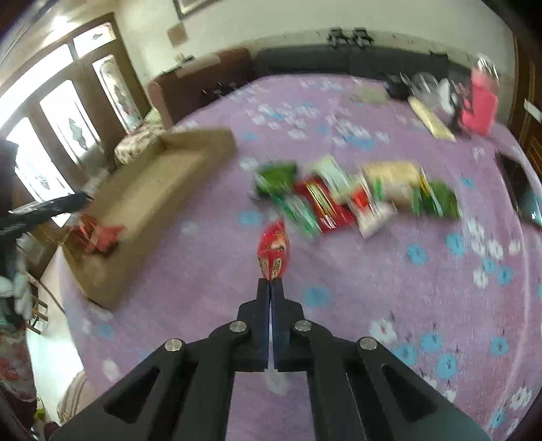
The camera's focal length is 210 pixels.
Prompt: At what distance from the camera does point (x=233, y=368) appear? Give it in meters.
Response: 0.064 meters

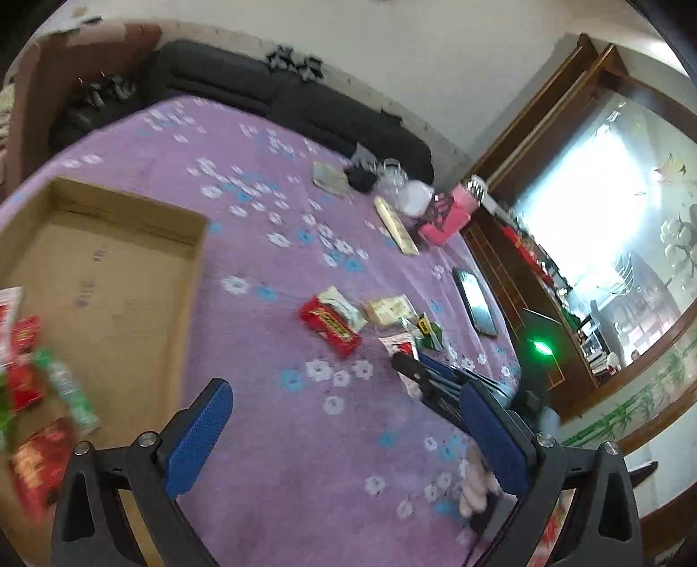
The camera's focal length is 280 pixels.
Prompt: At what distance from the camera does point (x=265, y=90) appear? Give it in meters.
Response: 1.088 meters

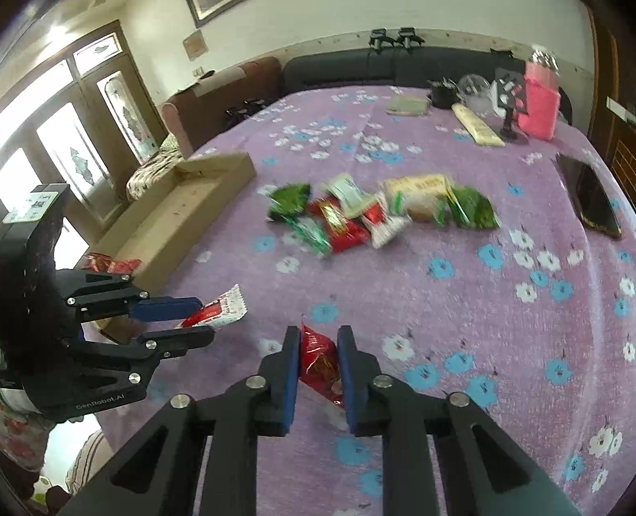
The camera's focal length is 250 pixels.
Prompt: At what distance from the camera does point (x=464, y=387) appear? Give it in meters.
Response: 0.117 meters

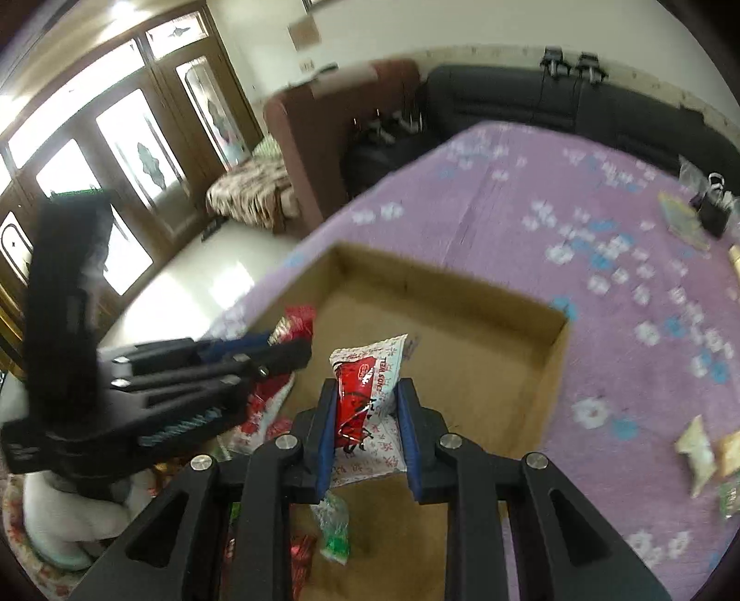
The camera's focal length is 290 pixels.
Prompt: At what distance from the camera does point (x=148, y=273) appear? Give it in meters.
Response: 2.190 meters

